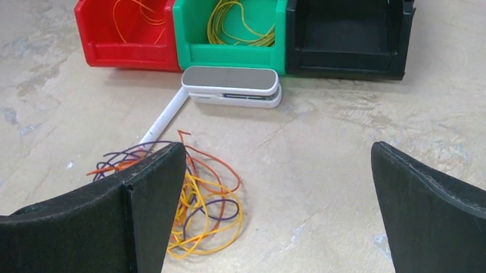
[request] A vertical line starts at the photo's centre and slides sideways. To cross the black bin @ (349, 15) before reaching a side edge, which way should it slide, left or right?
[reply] right
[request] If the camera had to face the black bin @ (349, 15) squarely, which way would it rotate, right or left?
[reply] right
